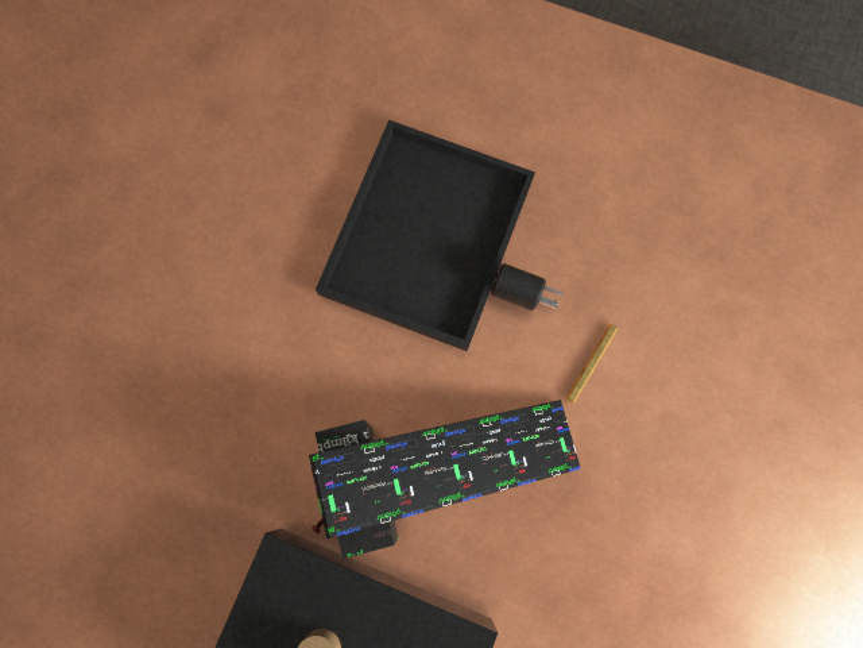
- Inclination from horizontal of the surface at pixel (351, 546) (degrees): 0
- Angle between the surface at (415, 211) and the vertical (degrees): 90
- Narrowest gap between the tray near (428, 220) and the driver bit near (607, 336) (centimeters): 9.1
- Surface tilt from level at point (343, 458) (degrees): 25
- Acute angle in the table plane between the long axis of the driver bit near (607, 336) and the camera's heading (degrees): 32
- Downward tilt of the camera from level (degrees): 78
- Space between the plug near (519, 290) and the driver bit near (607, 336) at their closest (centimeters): 4.7
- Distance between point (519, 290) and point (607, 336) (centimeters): 8.8
